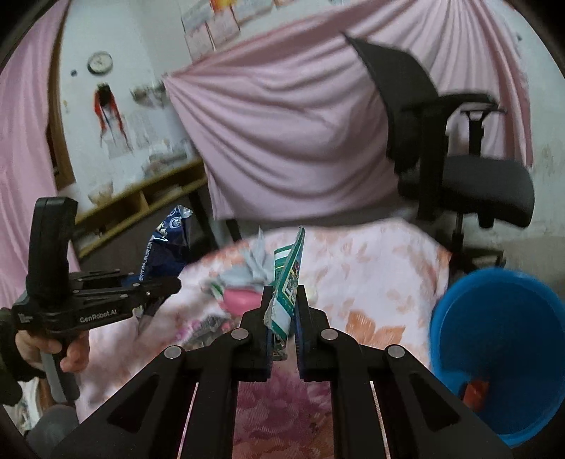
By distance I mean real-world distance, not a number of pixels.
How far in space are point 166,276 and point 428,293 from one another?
27.2 cm

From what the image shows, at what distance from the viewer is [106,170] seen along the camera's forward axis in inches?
37.15

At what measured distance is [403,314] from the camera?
162 millimetres

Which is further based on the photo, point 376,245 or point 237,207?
point 237,207

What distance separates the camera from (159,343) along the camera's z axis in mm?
216

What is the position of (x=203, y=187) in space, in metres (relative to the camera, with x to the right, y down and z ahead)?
(-0.493, -0.310, 1.318)

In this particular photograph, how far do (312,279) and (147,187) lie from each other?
104.7cm

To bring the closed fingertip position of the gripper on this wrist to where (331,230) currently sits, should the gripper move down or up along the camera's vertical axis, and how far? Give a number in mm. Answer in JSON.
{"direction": "up", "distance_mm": 44}

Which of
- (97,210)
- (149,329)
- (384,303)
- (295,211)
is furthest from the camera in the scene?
(295,211)

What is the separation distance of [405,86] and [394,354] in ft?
2.34

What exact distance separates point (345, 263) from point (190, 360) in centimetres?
22.2

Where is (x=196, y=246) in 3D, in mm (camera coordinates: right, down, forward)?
(-621, 85, 1519)

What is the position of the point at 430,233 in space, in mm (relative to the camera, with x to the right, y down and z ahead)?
(773, -11, 927)

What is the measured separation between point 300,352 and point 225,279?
7.96 inches

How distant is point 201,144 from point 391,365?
4.342 feet

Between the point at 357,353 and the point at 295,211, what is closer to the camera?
the point at 357,353

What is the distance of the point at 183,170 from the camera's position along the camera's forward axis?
1.12 meters

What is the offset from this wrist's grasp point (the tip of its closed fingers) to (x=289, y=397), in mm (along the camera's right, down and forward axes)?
(6, 84, -1)

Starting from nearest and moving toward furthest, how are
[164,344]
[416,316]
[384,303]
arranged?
[416,316]
[384,303]
[164,344]

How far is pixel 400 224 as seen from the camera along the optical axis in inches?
11.40

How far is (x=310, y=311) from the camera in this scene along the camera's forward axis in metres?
0.09

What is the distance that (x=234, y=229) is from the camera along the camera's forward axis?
4.864ft

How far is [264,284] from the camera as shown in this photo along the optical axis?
0.24 metres

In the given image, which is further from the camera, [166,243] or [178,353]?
[166,243]

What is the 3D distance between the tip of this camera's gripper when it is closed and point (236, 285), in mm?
128

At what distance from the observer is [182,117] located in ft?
3.59

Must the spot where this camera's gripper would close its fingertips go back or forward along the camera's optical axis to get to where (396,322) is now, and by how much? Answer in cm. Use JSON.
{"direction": "forward", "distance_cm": 2.8}
